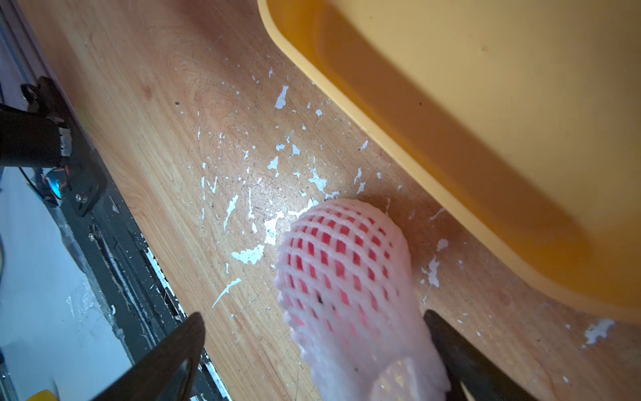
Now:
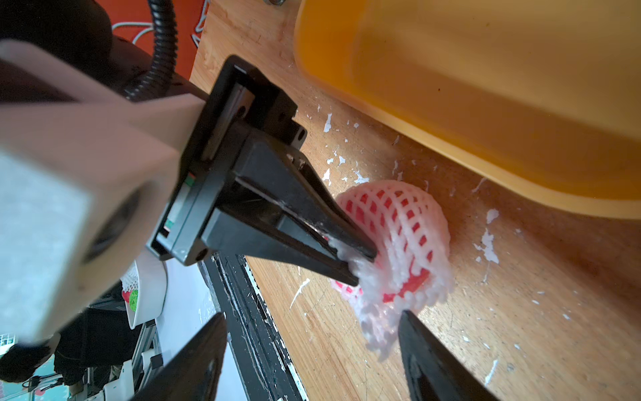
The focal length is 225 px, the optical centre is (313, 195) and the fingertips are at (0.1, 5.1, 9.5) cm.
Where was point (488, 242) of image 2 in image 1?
[434, 268]
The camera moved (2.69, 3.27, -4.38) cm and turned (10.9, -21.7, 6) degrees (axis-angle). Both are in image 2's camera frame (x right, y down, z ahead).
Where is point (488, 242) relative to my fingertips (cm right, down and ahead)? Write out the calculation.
Same point in image 1: (434, 268)
Lens distortion: small
Without the rotation = (434, 268) rotated by (-10.9, 21.7, -6) degrees = (621, 335)
Disparity in x = 621 - 488 = 133 px
Pixels from centre = 621 - 313 = 308 px
Depth = (focal length * move right - pixels from centre * move ahead) / disparity = (225 * 2.69 - 308 * (-4.38)) / 133 = (605.25 - (-1349.04)) / 133 = 1954.29 / 133 = 14.7 cm
Right of the camera ≈ 11.5 cm
Down from the camera ≈ 2.9 cm
Offset = (right, down, depth) - fingertips = (11.5, 2.9, 14.7) - (0.1, 5.1, 9.5) = (11.4, -2.2, 5.2) cm
Is that point where the fingertips would close? no
